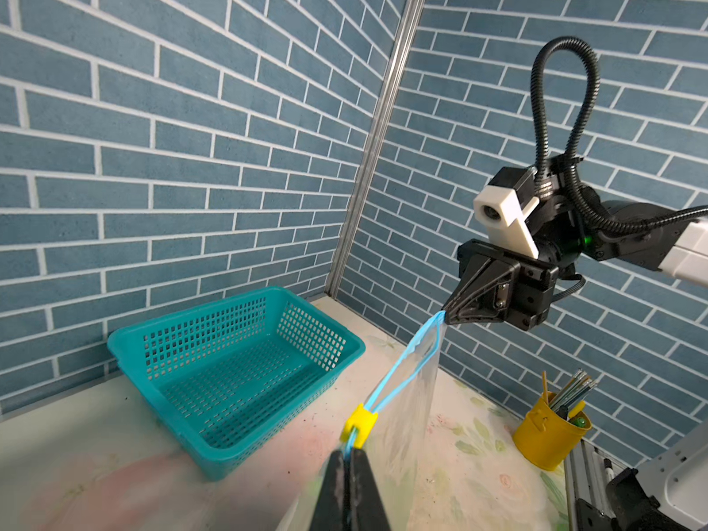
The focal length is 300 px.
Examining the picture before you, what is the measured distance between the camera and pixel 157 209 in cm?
45.3

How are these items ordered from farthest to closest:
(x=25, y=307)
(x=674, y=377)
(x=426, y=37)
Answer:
(x=426, y=37), (x=674, y=377), (x=25, y=307)

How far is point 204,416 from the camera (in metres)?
0.46

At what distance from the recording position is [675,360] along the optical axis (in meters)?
0.62

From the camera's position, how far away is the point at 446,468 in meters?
0.52

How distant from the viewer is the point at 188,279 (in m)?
0.55

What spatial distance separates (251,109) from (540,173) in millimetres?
451

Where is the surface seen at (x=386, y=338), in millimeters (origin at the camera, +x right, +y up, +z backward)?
(90, -199, -837)

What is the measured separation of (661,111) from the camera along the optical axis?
0.59 metres

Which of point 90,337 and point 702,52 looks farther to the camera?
point 702,52

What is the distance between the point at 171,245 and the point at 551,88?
2.648ft

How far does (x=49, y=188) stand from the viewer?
34.3cm

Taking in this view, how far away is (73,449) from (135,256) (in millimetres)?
254

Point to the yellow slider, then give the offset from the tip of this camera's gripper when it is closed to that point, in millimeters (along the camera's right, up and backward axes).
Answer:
(360, 423), offset (6, 9, -6)

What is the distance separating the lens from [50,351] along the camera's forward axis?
0.40 metres

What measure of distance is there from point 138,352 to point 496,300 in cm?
50.1

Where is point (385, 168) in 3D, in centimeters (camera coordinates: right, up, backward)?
(9.0, 25.7, -88.6)

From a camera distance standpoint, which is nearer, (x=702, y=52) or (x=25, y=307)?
(x=25, y=307)
